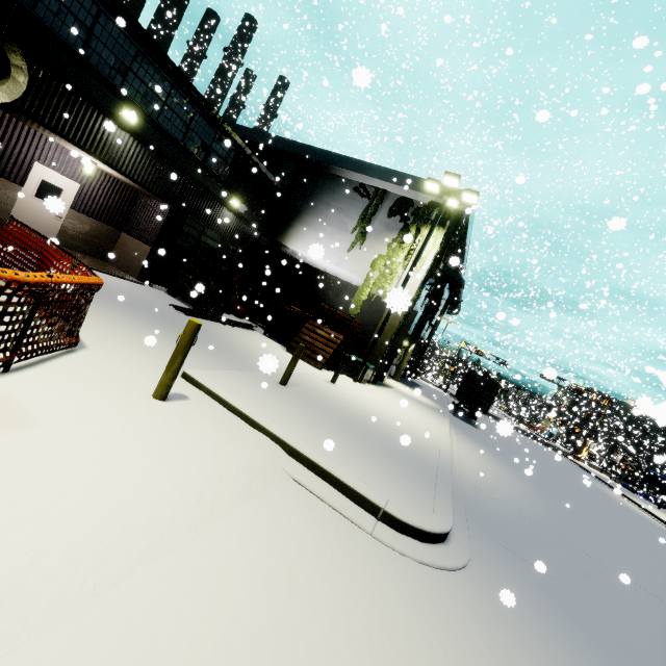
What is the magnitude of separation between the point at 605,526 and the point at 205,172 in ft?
71.0

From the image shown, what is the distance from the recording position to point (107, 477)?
3.08 meters

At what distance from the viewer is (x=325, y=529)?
412cm

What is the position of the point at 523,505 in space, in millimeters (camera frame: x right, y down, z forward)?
(5676, 5119, 9898)

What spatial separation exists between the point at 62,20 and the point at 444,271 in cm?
2169

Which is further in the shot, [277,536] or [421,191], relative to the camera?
[421,191]

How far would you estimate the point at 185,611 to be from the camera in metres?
2.41

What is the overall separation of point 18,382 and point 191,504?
2.51 metres

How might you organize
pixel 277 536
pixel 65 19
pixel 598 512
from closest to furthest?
pixel 277 536, pixel 65 19, pixel 598 512

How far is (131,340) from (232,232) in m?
12.1

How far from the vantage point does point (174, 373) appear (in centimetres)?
499

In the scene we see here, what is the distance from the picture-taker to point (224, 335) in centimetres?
1203

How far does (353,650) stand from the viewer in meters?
2.75

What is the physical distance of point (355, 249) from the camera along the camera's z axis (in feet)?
61.7

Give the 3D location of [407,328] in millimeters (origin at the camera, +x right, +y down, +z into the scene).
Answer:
(4640, -292, 20766)

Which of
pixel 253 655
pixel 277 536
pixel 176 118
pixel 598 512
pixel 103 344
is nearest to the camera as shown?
pixel 253 655

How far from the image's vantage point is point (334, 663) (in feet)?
8.43

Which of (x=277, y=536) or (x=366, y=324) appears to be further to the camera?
(x=366, y=324)

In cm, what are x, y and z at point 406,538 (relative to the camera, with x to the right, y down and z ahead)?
(104, 291, 471)

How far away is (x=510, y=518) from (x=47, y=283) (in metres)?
10.0

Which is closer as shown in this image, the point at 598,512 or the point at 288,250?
the point at 598,512

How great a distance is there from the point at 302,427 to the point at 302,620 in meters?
3.68

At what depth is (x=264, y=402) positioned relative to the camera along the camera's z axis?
6.75 meters
